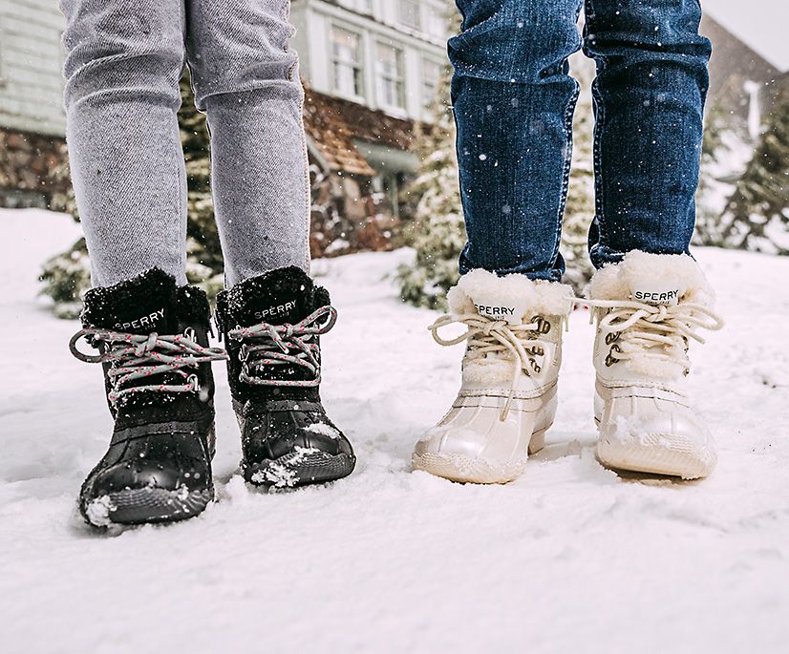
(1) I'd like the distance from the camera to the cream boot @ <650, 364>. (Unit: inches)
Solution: I'd say 28 in.
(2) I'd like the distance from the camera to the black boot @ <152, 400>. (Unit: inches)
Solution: I'd say 26 in.
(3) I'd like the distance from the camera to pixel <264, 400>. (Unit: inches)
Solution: I'd say 28 in.
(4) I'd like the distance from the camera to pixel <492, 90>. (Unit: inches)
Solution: I'd say 29 in.
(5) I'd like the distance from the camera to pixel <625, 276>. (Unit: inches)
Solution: I'd say 29 in.
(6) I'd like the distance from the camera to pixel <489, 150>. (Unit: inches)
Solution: I'd say 29 in.
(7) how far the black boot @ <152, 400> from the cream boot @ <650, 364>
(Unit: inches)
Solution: approx 14 in
